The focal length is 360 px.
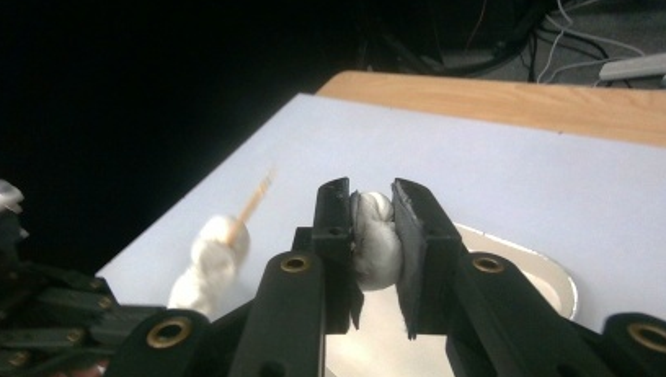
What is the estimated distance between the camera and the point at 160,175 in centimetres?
107.4

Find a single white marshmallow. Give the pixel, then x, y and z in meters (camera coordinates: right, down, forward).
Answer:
(374, 240), at (0.011, 0.013, 0.089)

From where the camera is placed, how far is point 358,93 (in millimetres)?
558

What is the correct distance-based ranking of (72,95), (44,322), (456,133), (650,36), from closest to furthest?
(44,322) → (456,133) → (72,95) → (650,36)

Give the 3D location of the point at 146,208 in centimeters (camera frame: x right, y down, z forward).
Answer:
(-56.3, 5.9, 107.1)

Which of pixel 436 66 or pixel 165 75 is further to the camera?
pixel 436 66

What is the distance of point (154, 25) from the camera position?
0.971 m

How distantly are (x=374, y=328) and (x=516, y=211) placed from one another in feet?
0.484

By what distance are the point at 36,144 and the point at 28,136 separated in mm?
24

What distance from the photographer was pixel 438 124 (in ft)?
1.307

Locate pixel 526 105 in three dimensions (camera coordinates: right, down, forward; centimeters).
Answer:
(21.6, -9.3, 39.3)

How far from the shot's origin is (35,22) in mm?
834

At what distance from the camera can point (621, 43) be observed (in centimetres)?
129.5

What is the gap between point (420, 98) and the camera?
1.587ft

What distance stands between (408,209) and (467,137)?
1.014 ft

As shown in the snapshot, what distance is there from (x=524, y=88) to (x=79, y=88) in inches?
39.82

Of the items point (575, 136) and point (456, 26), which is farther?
point (456, 26)

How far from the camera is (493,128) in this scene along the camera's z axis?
36.0 centimetres
